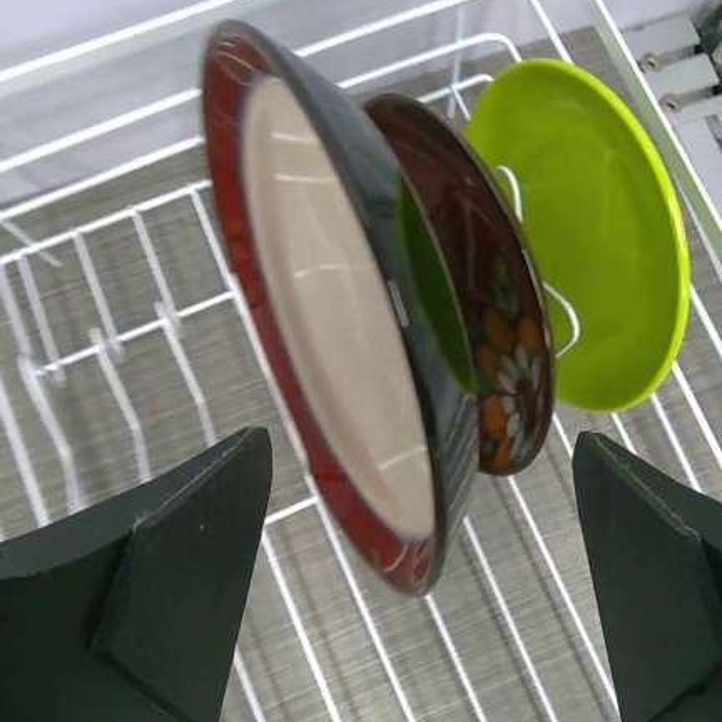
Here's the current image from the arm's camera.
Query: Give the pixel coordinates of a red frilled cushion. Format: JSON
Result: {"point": null}
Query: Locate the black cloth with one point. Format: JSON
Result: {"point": null}
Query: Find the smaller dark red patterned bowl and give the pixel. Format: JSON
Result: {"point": [482, 293]}
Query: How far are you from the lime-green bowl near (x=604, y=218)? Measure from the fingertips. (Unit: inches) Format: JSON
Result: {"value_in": 6.0}
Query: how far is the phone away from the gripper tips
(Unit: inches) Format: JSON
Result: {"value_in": null}
